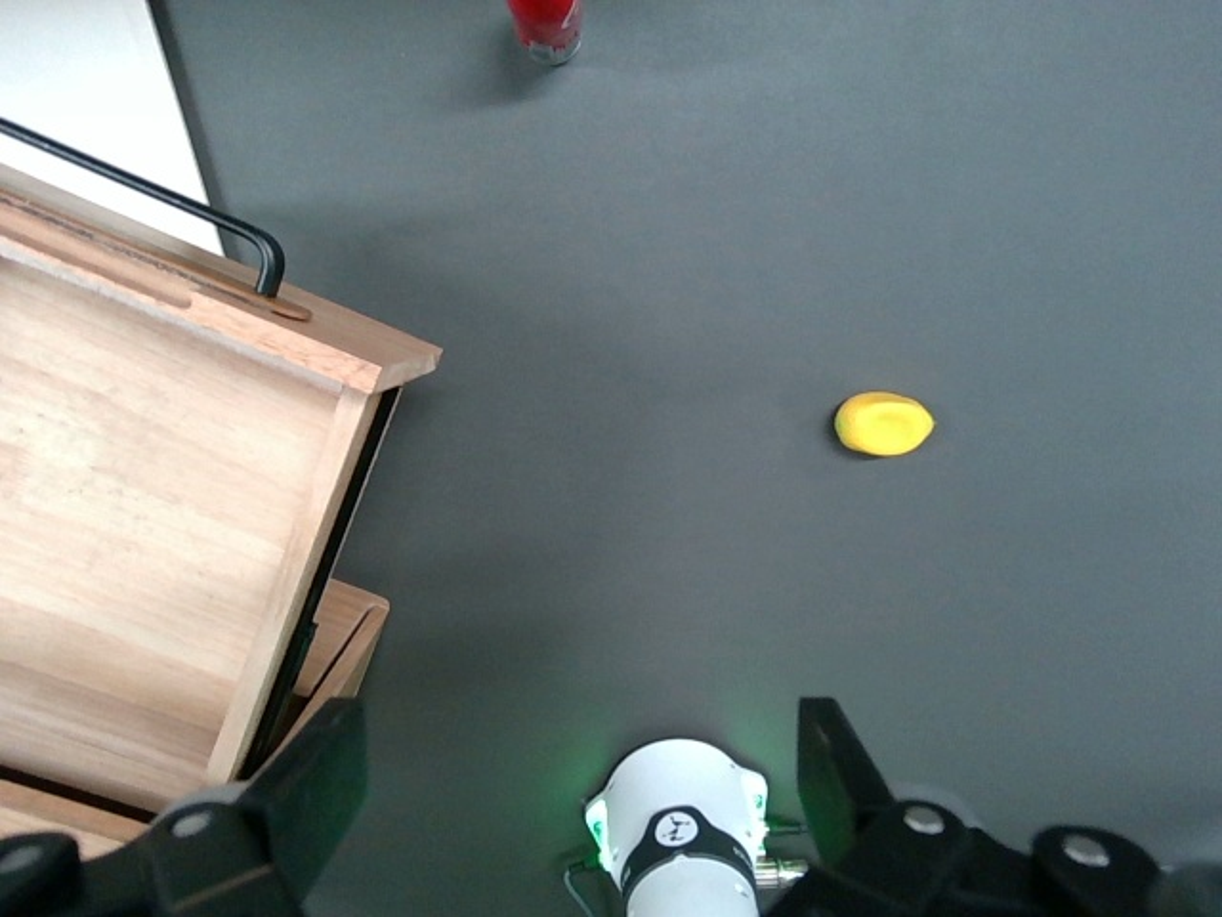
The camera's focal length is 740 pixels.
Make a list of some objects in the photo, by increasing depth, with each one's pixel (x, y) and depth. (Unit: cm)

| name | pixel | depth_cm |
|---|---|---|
| wooden drawer cabinet | [186, 451] | 44.5 |
| yellow lemon | [879, 423] | 63.8 |

